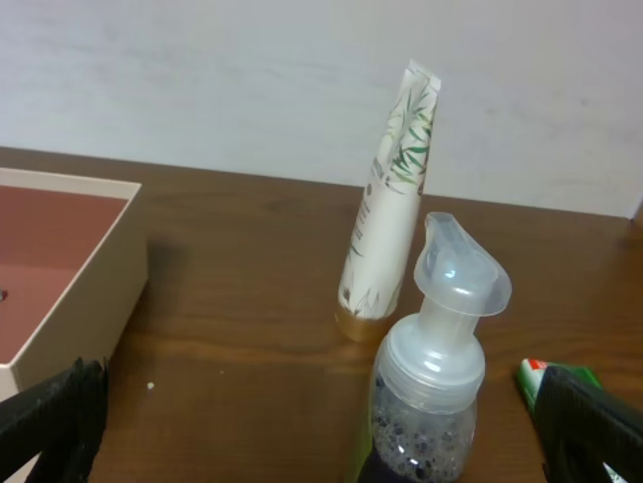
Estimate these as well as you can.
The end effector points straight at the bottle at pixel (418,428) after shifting thirty-eight millimetres right and sixty-four millimetres down.
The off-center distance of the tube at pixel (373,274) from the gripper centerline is thirty-eight millimetres right.
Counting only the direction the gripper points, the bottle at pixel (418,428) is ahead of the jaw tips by fifty millimetres.
